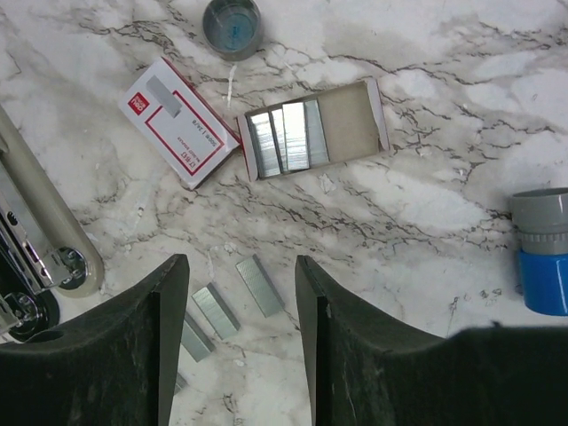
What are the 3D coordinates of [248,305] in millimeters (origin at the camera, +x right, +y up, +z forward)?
(-22, -57, 235)

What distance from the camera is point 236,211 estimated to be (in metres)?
0.230

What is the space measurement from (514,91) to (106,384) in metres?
0.229

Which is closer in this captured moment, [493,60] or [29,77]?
[493,60]

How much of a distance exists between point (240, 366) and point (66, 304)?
12.5cm

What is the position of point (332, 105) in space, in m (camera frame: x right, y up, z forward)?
(0.026, 0.060, 0.216)

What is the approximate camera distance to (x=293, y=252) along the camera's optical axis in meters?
0.230

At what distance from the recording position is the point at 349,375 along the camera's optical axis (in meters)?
0.067

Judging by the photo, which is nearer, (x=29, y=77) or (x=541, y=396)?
(x=541, y=396)

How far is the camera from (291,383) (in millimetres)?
238

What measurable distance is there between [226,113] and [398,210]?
0.373 feet

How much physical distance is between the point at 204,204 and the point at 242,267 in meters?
0.045

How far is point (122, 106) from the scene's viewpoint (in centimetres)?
21.9

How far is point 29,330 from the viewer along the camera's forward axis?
0.243 m

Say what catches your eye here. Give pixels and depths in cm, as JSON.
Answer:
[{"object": "strips", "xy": [259, 284], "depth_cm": 22.9}, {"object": "blue-and-grey cylinder", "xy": [550, 254], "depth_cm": 19.2}, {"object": "open box tray", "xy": [312, 130], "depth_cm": 21.5}]

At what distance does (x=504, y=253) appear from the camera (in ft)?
0.717

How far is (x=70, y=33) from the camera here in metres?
0.228
